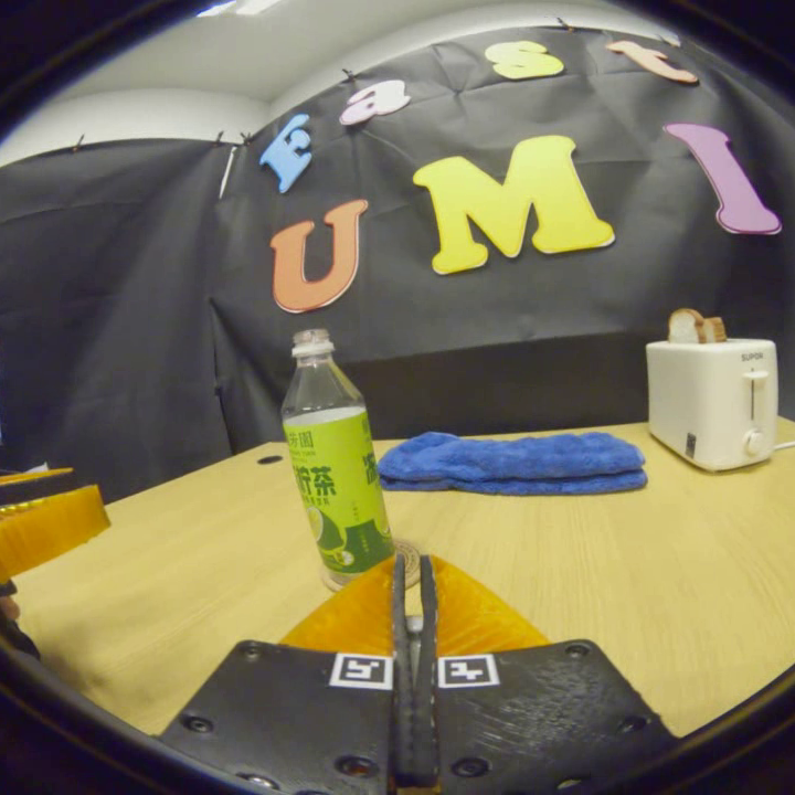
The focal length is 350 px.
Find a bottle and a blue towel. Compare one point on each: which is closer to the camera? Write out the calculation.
Bottle: pixel (321, 410), depth ≈ 21.6 cm
Blue towel: pixel (572, 462), depth ≈ 35.2 cm
Comparison: 21.6 < 35.2
Answer: bottle
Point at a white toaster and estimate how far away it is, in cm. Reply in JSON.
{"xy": [709, 377], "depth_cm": 27.9}
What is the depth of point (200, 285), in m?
0.920
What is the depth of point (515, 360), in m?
0.590
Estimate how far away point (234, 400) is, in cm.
92.1
